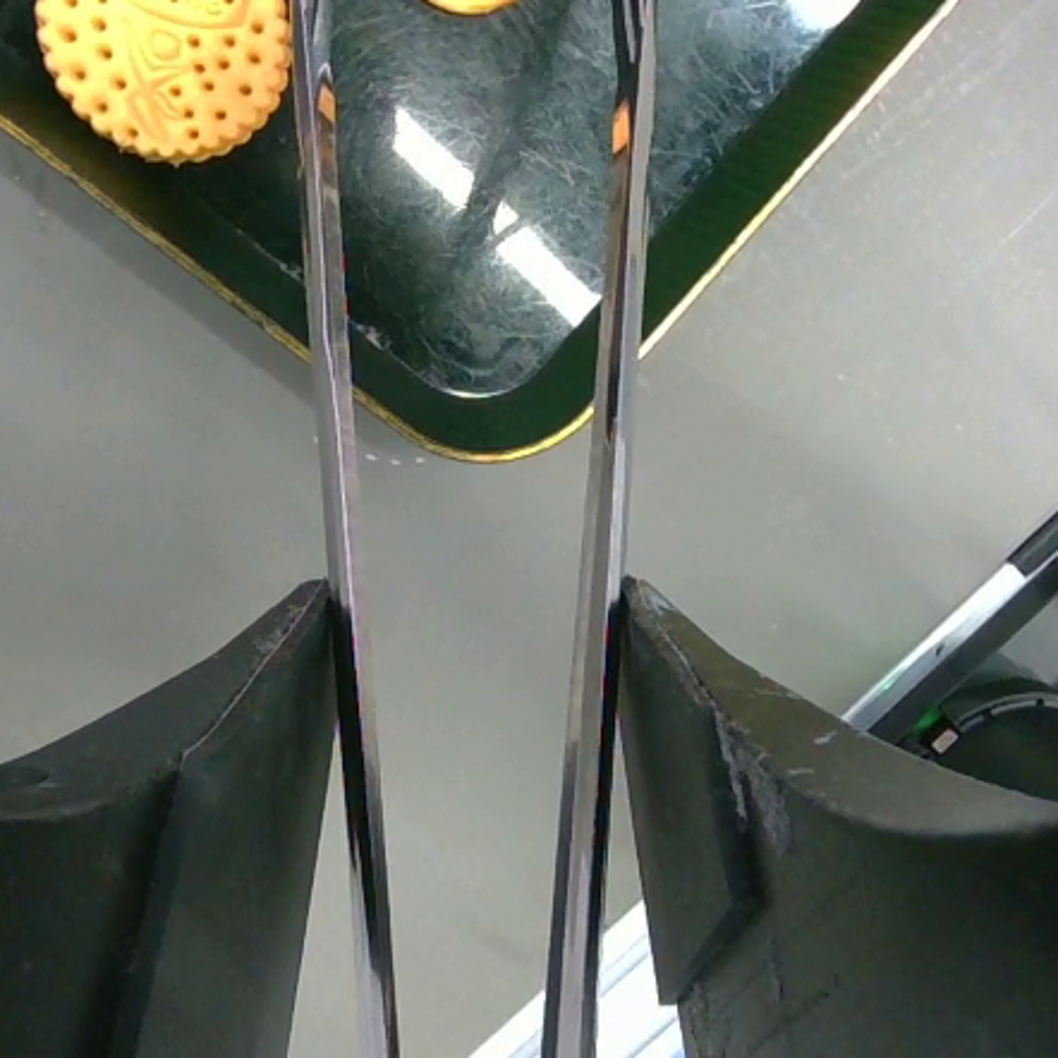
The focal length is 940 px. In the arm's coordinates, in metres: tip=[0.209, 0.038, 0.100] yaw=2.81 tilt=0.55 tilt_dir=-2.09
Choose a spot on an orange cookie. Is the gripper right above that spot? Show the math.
Orange cookie: at (161, 15)
Spot straight below the gripper: (439, 446)
Error right in the picture: about -0.053 m
Error up in the picture: about 0.095 m
Picture right, in the arm's axes = (cos(yaw), sin(yaw)) = (cos(2.81), sin(2.81)) = (-0.946, 0.326)
Picture up, in the arm's axes = (-sin(yaw), cos(yaw)) = (-0.326, -0.946)
Move = error right * picture right + error up * picture up = -0.053 * (-0.946, 0.326) + 0.095 * (-0.326, -0.946) = (0.019, -0.107) m
Goal = tip + move = (0.209, 0.038) + (0.019, -0.107) = (0.228, -0.069) m
Distance to move = sqrt(0.019^2 + (-0.107)^2) = 0.109 m
Lined up (within 0.02 m)? 0.109 >= 0.02, so no
